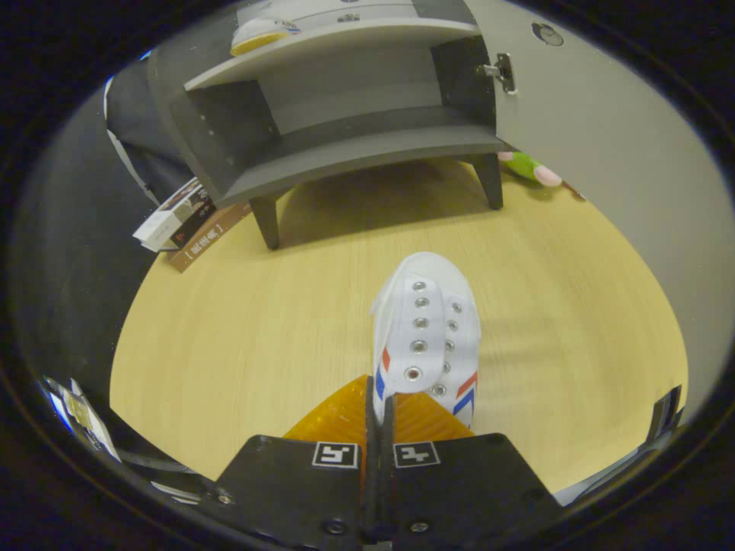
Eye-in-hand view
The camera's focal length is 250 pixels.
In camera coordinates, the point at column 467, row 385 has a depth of 5.1 inches.
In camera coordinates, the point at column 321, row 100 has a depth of 15.0 inches.
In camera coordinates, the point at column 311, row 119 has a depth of 16.4 inches.
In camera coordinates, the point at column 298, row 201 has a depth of 17.8 inches.
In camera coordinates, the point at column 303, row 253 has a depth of 13.4 inches.
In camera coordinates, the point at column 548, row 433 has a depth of 4.7 inches.
